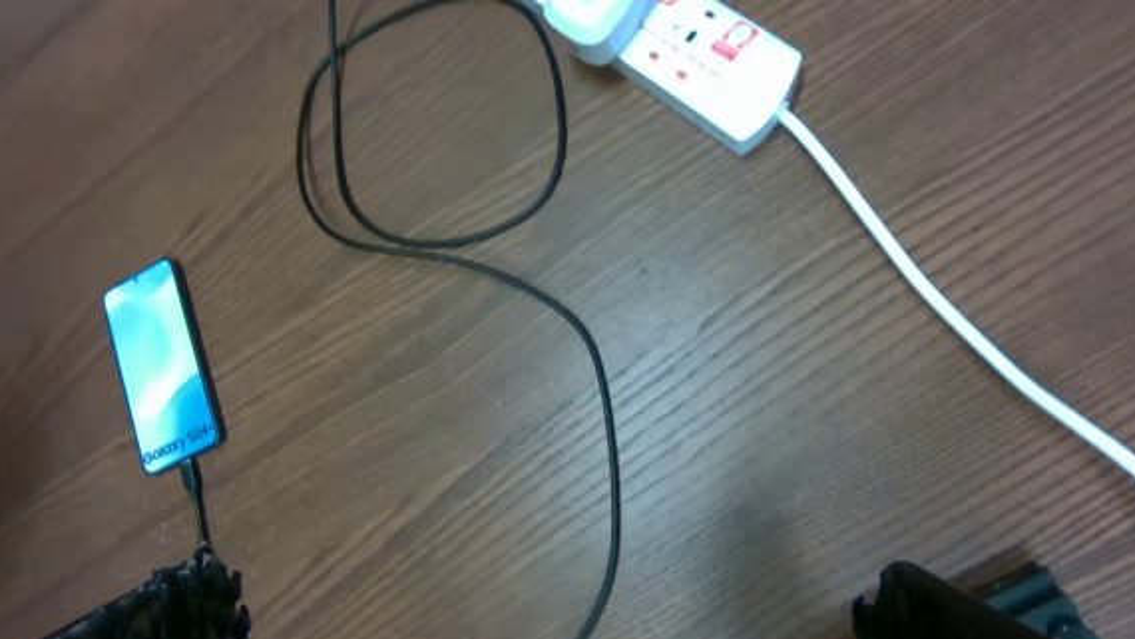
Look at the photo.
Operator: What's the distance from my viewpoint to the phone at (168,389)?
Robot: I'd estimate 493 mm.
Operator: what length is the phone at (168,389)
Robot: Approximately 156 mm.
